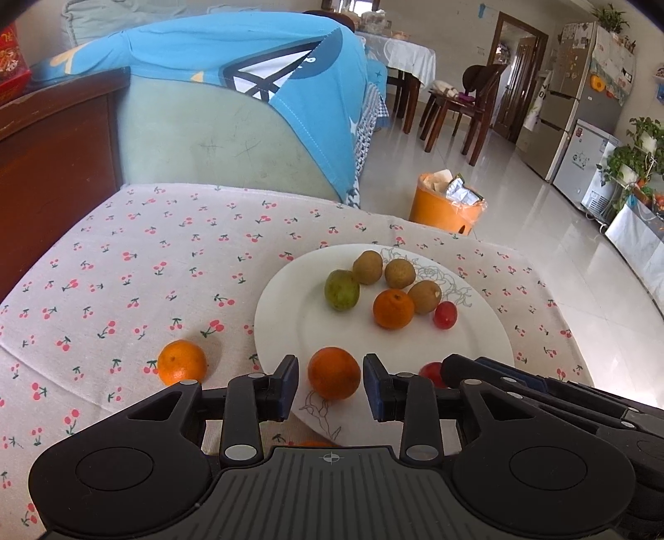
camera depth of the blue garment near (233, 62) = 255 mm
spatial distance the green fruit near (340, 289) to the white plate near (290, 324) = 46 mm
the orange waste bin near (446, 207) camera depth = 700 mm
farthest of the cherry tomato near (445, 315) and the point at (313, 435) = the cherry tomato near (445, 315)
